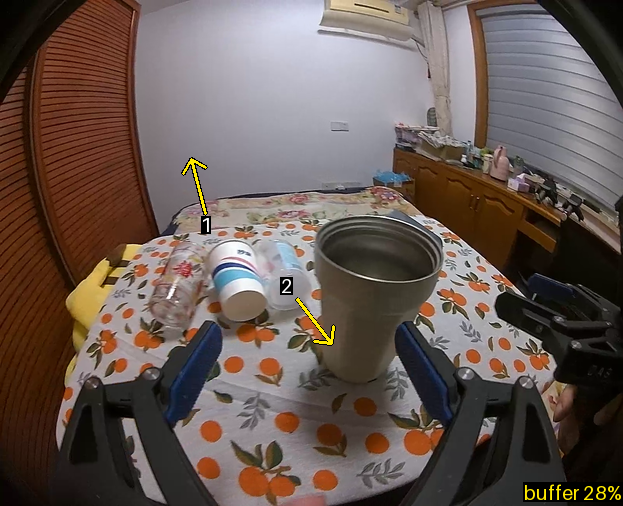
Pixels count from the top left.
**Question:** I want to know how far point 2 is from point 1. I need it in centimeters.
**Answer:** 223.6 centimeters

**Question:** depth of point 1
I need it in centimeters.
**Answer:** 186.4 centimeters

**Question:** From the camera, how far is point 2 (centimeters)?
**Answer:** 18.3 centimeters

